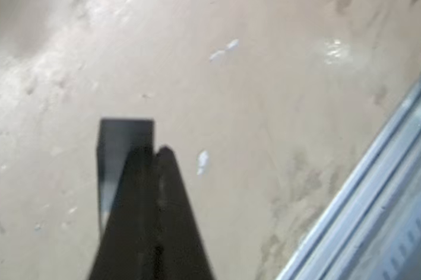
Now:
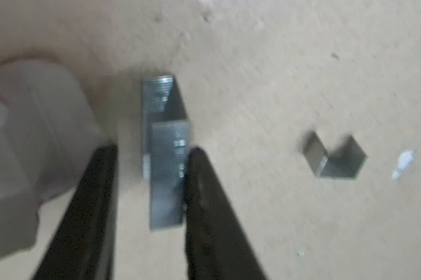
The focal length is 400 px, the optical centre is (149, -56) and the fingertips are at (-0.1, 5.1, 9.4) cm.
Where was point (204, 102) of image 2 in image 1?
[67, 144]
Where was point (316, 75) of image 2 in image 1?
[136, 110]
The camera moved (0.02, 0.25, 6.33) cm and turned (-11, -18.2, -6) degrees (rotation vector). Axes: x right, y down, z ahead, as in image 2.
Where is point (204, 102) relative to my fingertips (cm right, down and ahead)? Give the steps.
In image 1: (67, 144)
Lens distortion: small, but non-square pixels can throw off triangulation
Estimated depth ≈ 9.4 cm
Right of the camera ≈ 1.3 cm
Down from the camera ≈ 3.5 cm
Offset = (right, down, depth) - fingertips = (1.3, 3.5, 9.4) - (-0.1, 5.1, 9.4) = (1.4, -1.6, 0.0) cm
Is that point where the fingertips would close? maybe
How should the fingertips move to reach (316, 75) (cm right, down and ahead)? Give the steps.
In image 1: (136, 110)
Lens distortion: small
Without the rotation = (136, 110) rotated by (11, 18.2, 6) degrees = (250, 34)
Shift in x = 250 - 316 = -66 px
Pixels from centre = 250 - 149 = 101 px
Depth = (focal length × move right - pixels from centre × move ahead) / shift = (400 × 0.02 - 101 × 6.33) / (-66) = (8 - 639.33) / (-66) = -631.33 / (-66) = 9.6 cm
Right of the camera ≈ 4.0 cm
Down from the camera ≈ 2.9 cm
Offset = (right, down, depth) - fingertips = (4.0, 2.9, 9.6) - (-0.1, 5.1, 9.4) = (4.1, -2.2, 0.2) cm
Is that point where the fingertips would close? no
